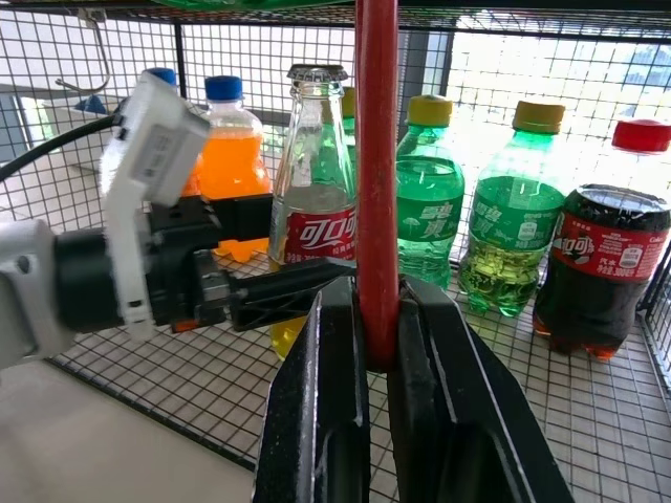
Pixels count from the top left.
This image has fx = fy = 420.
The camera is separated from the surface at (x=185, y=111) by 0.155 m.
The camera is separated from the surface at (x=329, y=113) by 0.217 m.
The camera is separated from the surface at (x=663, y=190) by 0.250 m.
